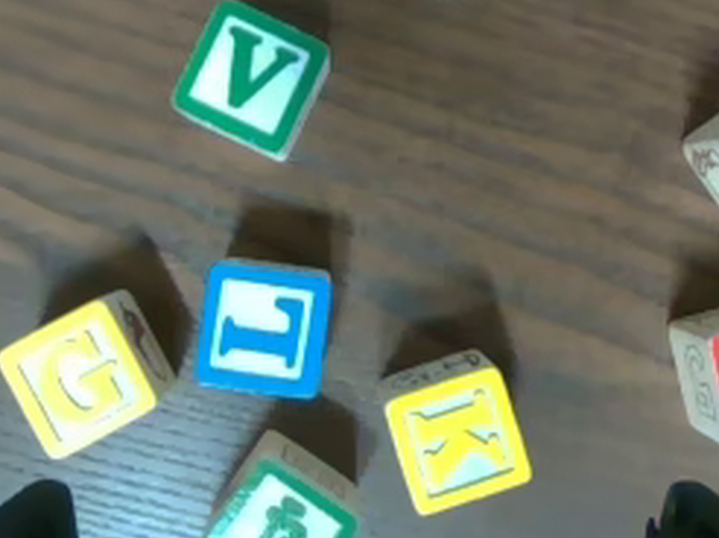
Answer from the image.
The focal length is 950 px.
> Suppose the robot spins its wrist half a turn around the camera's viewing axis. Would the green cube seen at (255, 71) then appear left or right of the yellow block seen at (451, 419)?
Right
> If the image is revealed gradually from the bottom up, which of the blue block seen at (270, 302) or the green cube seen at (255, 71) appears last?
The green cube
> Reading the scene right to left like a line of text, which comes first, the blue block seen at (270, 302) or the yellow block seen at (451, 419)?
The yellow block
> Cropping away the upper part of the picture bit by bit, which of the yellow block seen at (451, 419) or the green cube seen at (255, 71) is the last to remain?
The yellow block
